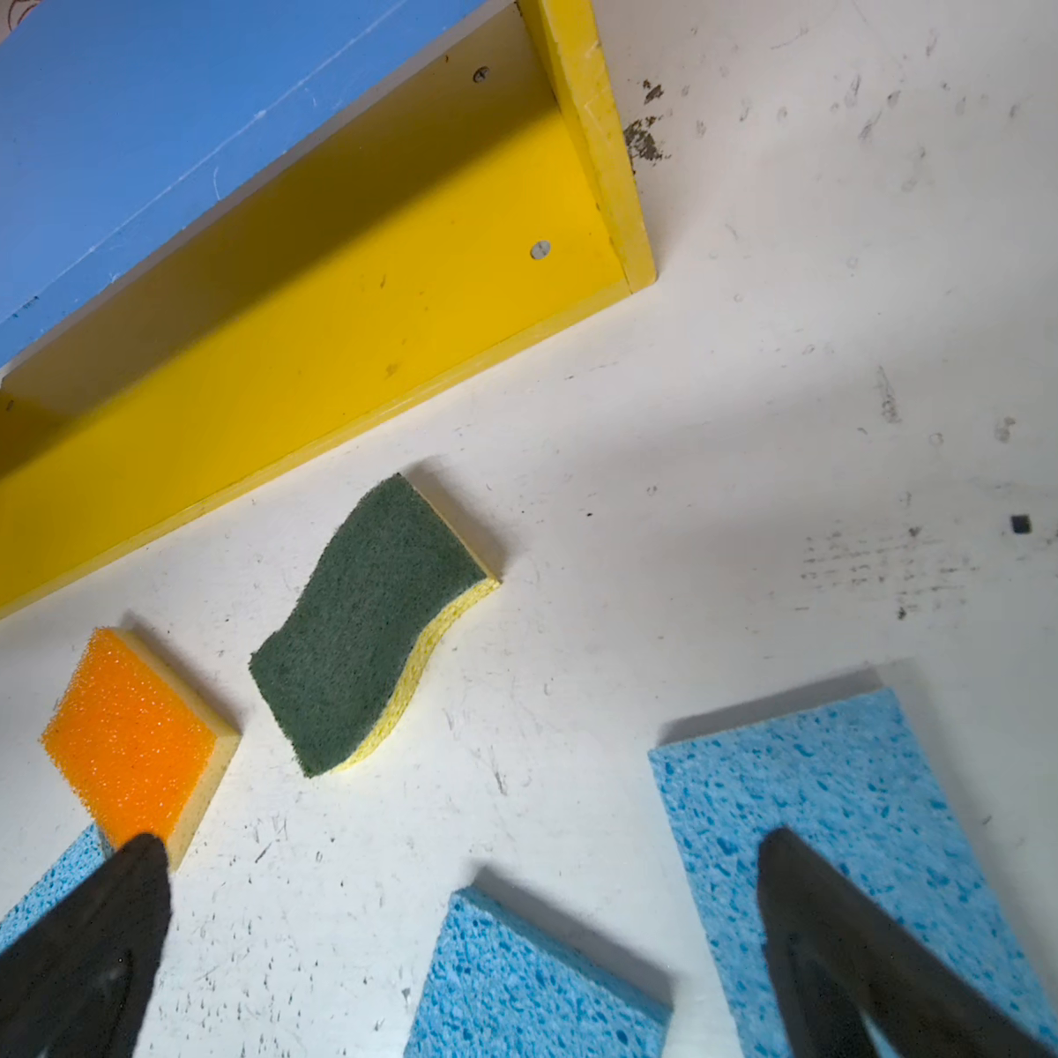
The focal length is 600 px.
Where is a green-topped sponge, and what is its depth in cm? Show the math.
Location: (397, 578)
Edges: (286, 735), (444, 521)
Size in pixels = sqrt((444 - 286)^2 + (735 - 521)^2) = 266 px
True size ≈ 10.9 cm
Depth = focal length * true size / size in pixels = 600 * 10.9 / 266 = 24.6 cm
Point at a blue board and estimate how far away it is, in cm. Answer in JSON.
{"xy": [132, 104], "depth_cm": 20.8}
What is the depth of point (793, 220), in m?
0.241
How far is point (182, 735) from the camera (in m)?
0.284
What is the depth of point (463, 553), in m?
0.242
